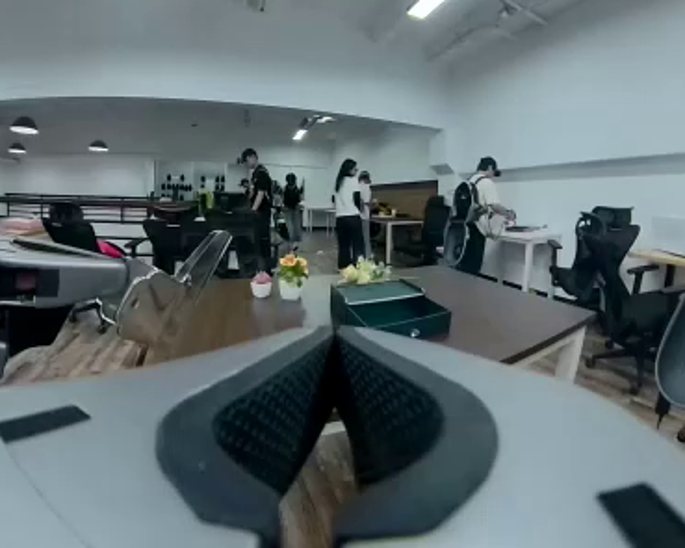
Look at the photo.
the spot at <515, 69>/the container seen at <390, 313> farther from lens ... The spot at <515, 69>
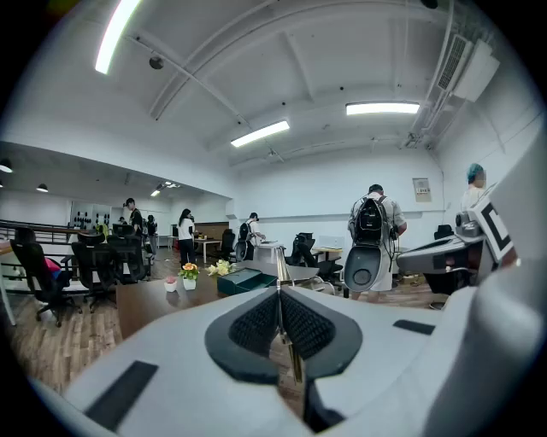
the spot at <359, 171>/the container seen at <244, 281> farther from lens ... The spot at <359, 171>
